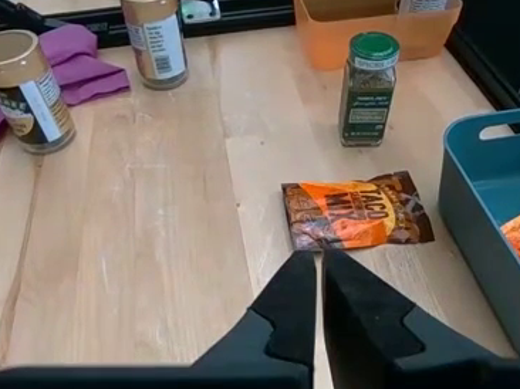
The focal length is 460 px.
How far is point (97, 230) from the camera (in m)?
0.407
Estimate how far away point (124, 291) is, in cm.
36.6
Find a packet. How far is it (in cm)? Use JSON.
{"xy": [348, 215], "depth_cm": 39.6}
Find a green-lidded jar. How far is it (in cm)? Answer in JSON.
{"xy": [368, 91], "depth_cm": 42.0}
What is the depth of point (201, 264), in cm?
38.3
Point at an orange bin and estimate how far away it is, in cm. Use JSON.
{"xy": [345, 0], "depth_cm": 63.0}
